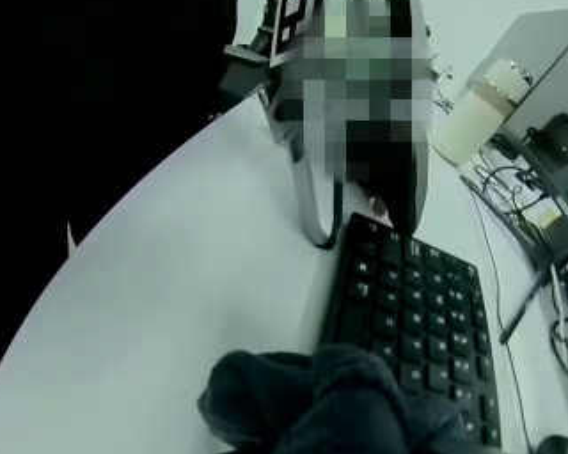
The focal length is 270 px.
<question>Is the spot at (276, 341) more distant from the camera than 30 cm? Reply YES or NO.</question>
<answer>NO</answer>
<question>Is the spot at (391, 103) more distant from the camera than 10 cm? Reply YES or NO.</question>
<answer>YES</answer>
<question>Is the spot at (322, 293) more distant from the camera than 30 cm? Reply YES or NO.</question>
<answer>NO</answer>
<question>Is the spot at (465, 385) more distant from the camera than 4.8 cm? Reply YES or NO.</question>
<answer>YES</answer>
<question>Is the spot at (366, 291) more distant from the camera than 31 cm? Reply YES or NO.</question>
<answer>NO</answer>
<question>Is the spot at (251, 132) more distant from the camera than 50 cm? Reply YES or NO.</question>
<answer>NO</answer>
